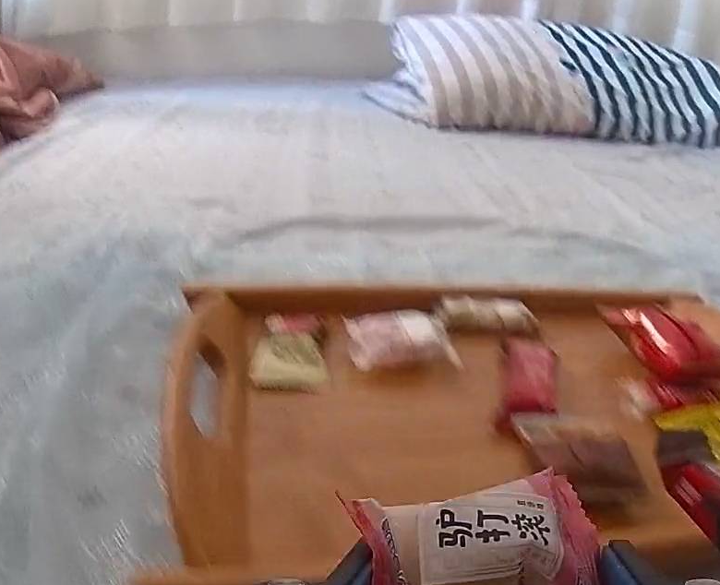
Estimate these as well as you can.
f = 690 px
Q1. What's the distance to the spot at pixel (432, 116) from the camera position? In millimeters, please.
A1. 1147

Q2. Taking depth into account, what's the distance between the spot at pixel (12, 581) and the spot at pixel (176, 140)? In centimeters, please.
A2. 80.6

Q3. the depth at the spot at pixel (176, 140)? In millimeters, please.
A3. 958

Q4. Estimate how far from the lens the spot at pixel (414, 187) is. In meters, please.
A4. 0.792

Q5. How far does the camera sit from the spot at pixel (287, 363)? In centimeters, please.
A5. 37.5

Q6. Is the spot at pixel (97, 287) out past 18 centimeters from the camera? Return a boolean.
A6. true

